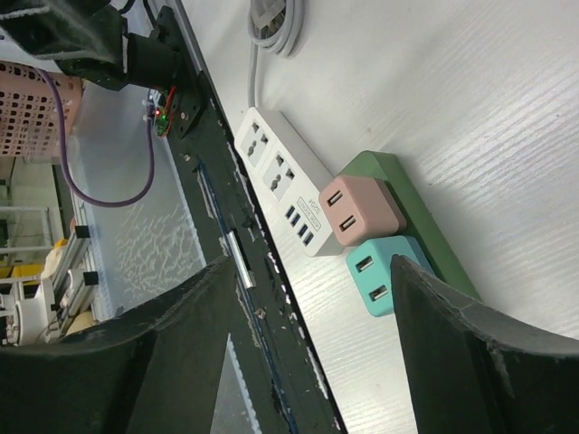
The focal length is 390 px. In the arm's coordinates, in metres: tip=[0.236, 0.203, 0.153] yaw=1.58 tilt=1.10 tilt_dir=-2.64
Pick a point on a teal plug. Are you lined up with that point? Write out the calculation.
Teal plug: pixel (369, 259)
Where the gripper would land if lowered vertically: (467, 246)
Error right in the picture ≈ -0.027 m
Error up in the picture ≈ -0.005 m
Picture right, in the arm's axes = (cos(yaw), sin(yaw)) = (cos(1.58), sin(1.58)) = (-0.009, 1.000)
Picture up, in the arm's axes = (-sin(yaw), cos(yaw)) = (-1.000, -0.009)
Move = error right × picture right + error up × picture up = -0.027 × (-0.009, 1.000) + (-0.005) × (-1.000, -0.009) = (0.005, -0.027) m
New position = tip + move = (0.236, 0.203) + (0.005, -0.027) = (0.241, 0.176) m
Length of the move = √(0.005² + (-0.027)²) = 0.027 m
Lined up (within 0.02 m)? 0.027 ≥ 0.02, so no
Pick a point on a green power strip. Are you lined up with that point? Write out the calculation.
Green power strip: pixel (377, 165)
Where the gripper would land if lowered vertically: (467, 246)
Error right in the picture ≈ -0.050 m
Error up in the picture ≈ 0.056 m
Picture right, in the arm's axes = (cos(yaw), sin(yaw)) = (cos(1.58), sin(1.58)) = (-0.009, 1.000)
Picture up, in the arm's axes = (-sin(yaw), cos(yaw)) = (-1.000, -0.009)
Move = error right × picture right + error up × picture up = -0.050 × (-0.009, 1.000) + 0.056 × (-1.000, -0.009) = (-0.056, -0.051) m
New position = tip + move = (0.236, 0.203) + (-0.056, -0.051) = (0.180, 0.152) m
Length of the move = √((-0.056)² + (-0.051)²) = 0.076 m
Lined up (within 0.02 m)? 0.076 ≥ 0.02, so no
